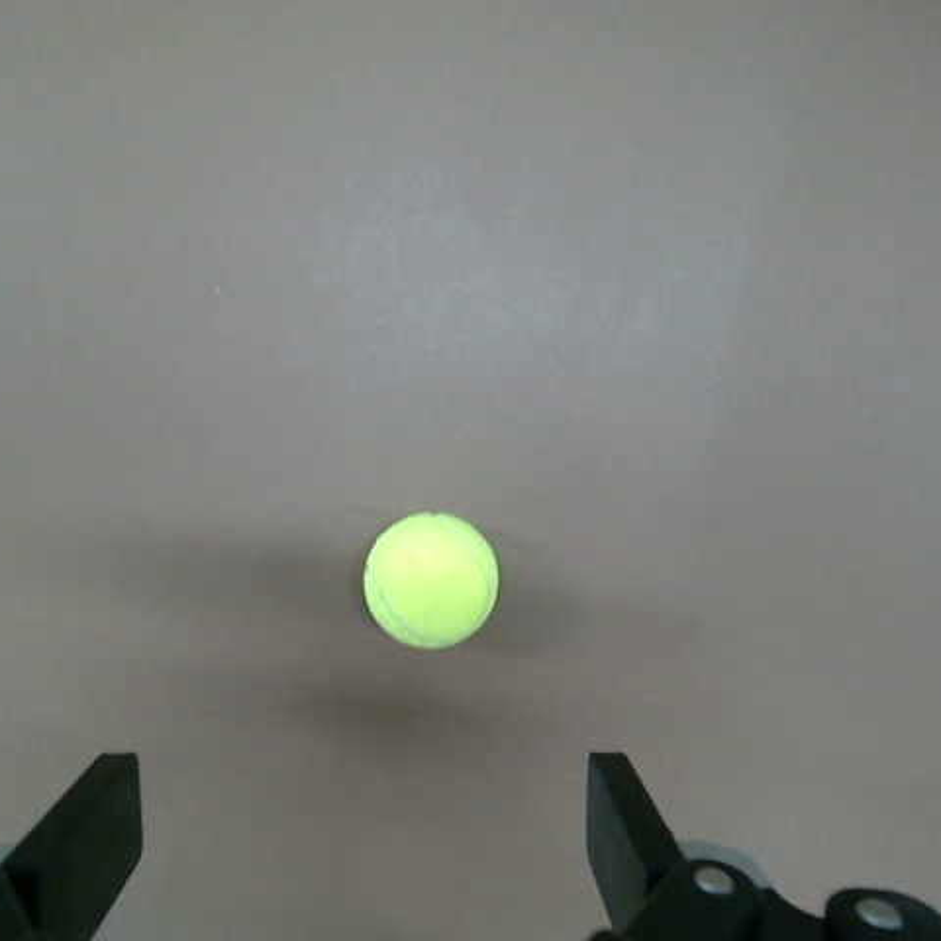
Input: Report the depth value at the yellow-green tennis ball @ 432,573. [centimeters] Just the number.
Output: 35.2
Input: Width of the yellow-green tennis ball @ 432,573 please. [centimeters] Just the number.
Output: 6.2
